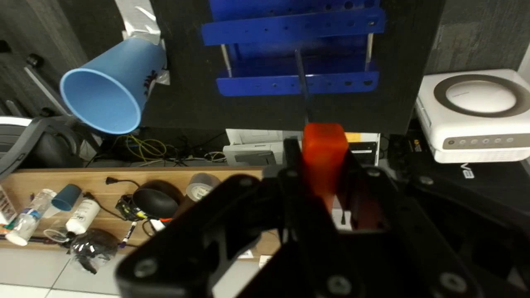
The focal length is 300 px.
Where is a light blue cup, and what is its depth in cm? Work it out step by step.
Position in the image: (105, 87)
Endpoints: (90, 125), (126, 39)
Size in pixels = √((126 − 90)² + (125 − 39)²) = 93 px
Real size ≈ 13.0 cm
Distance from the camera = focal length × real size ÷ size in pixels = 300 × 13.0 ÷ 93 = 41.9 cm
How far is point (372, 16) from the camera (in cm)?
34.1
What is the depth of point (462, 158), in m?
1.021
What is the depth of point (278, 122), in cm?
51.0
